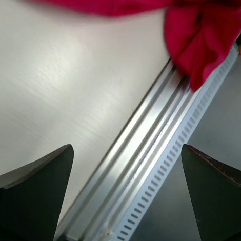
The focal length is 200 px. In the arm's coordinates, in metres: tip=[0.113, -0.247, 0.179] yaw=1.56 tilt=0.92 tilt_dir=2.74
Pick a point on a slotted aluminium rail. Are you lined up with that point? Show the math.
Slotted aluminium rail: at (156, 154)
Spot straight below the gripper: (80, 132)
Error right in the image ≈ 0.132 m
Error up in the image ≈ -0.044 m
Image right, in the arm's axes = (cos(yaw), sin(yaw)) = (cos(1.56), sin(1.56)) = (0.011, 1.000)
Image up, in the arm's axes = (-sin(yaw), cos(yaw)) = (-1.000, 0.011)
Move = error right · image right + error up · image up = 0.132 · (0.011, 1.000) + (-0.044) · (-1.000, 0.011) = (0.045, 0.132) m
Goal = tip + move = (0.113, -0.247) + (0.045, 0.132) = (0.158, -0.115) m
Distance to move = √(0.045² + 0.132²) = 0.139 m
Lined up (within 0.02 m)? 0.139 ≥ 0.02, so no
